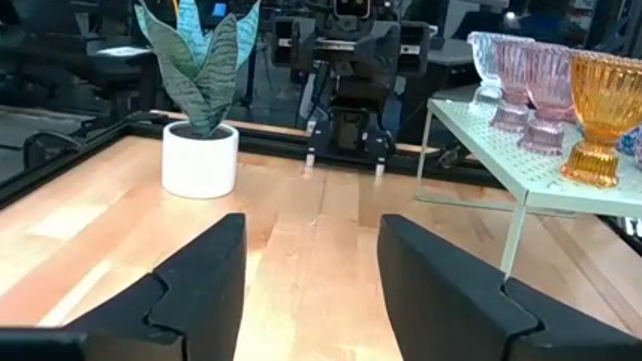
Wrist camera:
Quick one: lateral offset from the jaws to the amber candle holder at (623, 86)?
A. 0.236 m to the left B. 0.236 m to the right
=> B
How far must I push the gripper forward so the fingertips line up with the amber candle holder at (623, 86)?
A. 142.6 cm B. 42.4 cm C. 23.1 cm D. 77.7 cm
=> C
